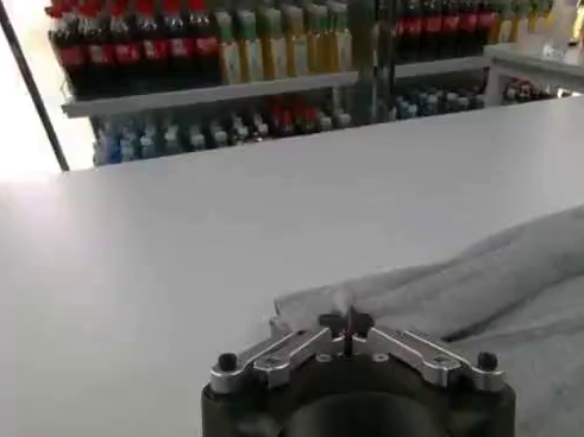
Can you see the shirt? -> Yes
What depth does the camera see the point at 13,37 at, in cm? -> 98.0 centimeters
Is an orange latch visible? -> No
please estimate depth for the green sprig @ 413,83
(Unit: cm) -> Not in frame
